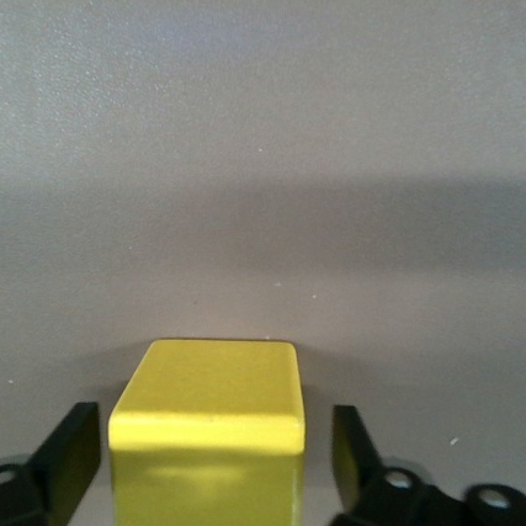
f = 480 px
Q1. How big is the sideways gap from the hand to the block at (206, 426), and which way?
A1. That's 0.1 centimetres to the left.

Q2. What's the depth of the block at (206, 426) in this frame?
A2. 11.9 centimetres or so.

